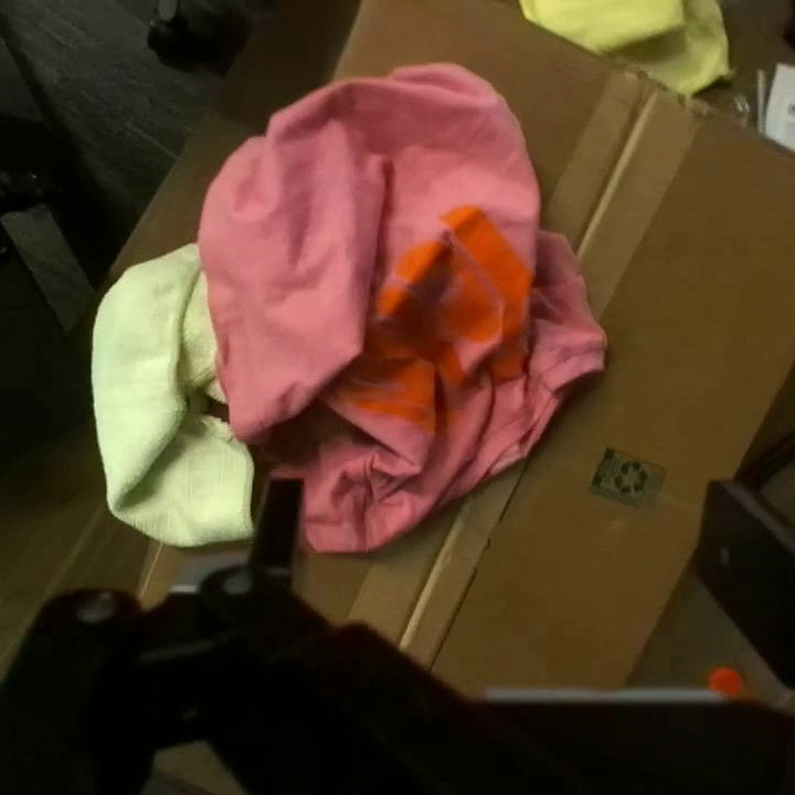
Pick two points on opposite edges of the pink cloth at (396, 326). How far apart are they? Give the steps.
Actual size ≈ 25.7 cm
Endpoints: (299, 100), (467, 490)
Size in the image = sqrt((467 - 299)^2 + (490 - 100)^2) = 425 px
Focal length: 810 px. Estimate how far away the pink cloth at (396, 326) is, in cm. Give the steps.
Distance from the camera = focal length * actual size / size in the image = 810 * 25.7 / 425 = 49.0 cm
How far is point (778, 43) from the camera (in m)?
0.754
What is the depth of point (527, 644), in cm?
57.7
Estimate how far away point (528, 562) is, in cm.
56.1
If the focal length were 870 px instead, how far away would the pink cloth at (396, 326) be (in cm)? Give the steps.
Distance from the camera = focal length * actual size / size in the image = 870 * 25.7 / 425 = 52.6 cm
